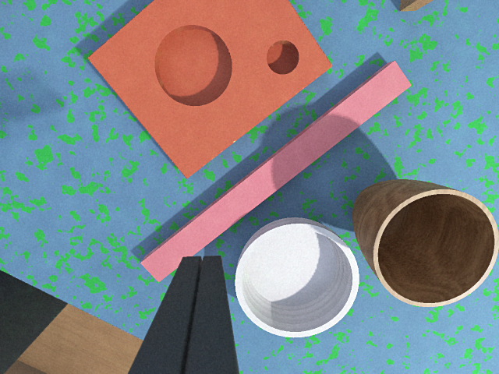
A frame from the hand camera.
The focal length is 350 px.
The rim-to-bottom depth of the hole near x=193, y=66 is 1 cm.
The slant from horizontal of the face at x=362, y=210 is 82°.
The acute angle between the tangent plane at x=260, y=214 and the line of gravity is 90°.
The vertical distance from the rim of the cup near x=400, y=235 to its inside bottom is 6 cm.
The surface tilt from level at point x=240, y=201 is 0°.
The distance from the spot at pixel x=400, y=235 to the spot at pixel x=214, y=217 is 11 cm.
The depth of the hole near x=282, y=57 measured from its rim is 1 cm.
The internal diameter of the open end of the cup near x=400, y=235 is 5 cm.
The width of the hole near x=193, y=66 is 4 cm.
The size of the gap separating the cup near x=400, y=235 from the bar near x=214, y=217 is 3 cm.
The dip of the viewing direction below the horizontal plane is 78°.
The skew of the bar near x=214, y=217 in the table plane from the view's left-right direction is 39°.
